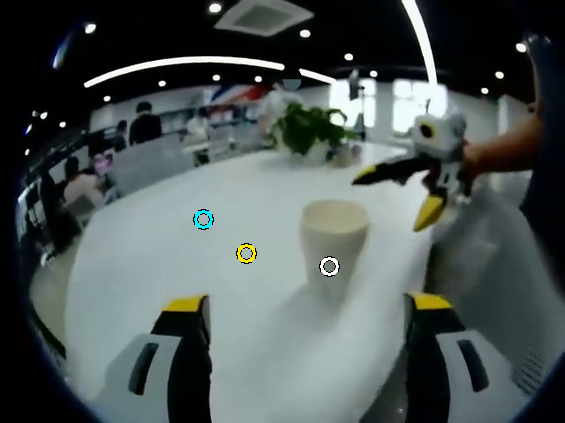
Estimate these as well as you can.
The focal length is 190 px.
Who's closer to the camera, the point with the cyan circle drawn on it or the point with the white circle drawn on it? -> The point with the white circle drawn on it.
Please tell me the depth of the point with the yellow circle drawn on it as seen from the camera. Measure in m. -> 0.312 meters.
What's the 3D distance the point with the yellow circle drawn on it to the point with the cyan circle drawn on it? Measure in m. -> 0.192 meters.
